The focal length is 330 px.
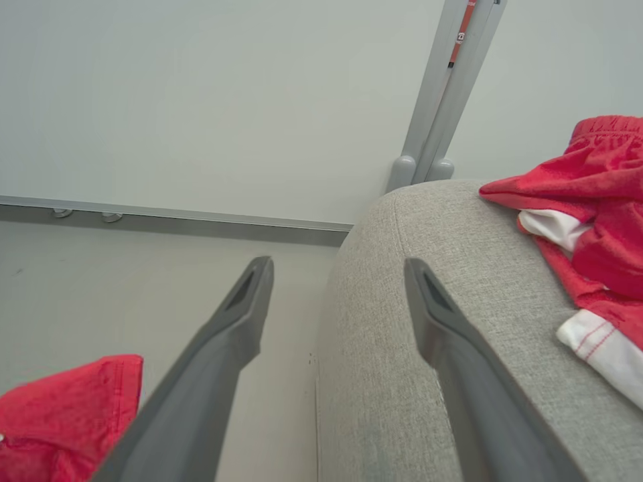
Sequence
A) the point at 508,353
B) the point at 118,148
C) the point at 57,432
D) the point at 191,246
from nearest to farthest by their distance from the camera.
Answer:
the point at 508,353, the point at 57,432, the point at 118,148, the point at 191,246

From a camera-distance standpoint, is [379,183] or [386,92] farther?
[379,183]

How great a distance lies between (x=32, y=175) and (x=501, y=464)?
2.592 ft

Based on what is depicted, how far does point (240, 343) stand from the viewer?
3.18 inches

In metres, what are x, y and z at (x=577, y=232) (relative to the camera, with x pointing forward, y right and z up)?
(0.193, 0.155, 0.005)

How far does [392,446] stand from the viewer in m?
0.163

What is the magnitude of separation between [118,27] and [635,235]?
0.605 metres

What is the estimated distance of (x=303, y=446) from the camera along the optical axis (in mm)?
426

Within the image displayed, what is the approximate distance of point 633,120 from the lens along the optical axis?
0.199m

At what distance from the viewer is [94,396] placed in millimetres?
243

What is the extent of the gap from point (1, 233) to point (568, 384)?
0.936 m

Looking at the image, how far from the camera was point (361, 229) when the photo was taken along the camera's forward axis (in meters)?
0.313

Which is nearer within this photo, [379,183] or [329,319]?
[329,319]

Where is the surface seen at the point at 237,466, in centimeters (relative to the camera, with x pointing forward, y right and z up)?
(39.9, -10.8, -29.0)

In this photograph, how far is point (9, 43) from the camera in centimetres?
46.5

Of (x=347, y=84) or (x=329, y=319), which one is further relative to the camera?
(x=347, y=84)

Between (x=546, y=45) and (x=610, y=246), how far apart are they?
44.4cm

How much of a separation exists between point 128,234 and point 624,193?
0.786 metres

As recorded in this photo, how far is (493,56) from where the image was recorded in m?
0.482

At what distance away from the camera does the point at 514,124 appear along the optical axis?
1.777ft

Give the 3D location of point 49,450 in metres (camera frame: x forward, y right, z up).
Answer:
(0.221, -0.198, -0.152)

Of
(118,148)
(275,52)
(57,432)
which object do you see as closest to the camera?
(57,432)

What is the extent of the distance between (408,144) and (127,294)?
0.561 m
